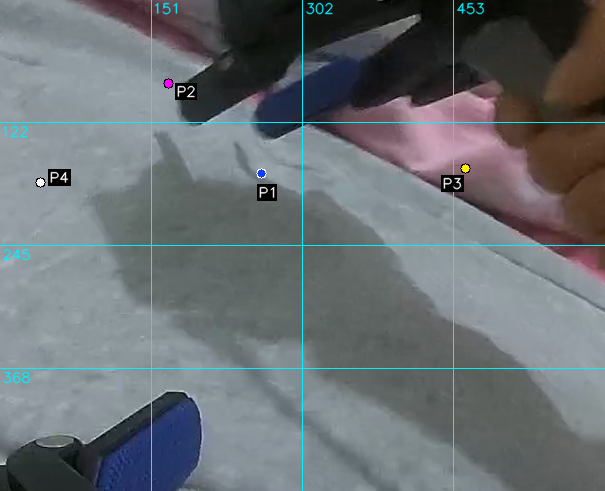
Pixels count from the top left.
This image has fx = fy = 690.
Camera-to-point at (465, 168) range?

About 357 mm.

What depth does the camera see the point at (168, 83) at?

About 345 mm.

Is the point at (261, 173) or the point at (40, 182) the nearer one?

The point at (40, 182).

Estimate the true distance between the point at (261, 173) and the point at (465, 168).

About 115 mm.

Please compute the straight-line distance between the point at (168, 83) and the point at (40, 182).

About 119 mm.

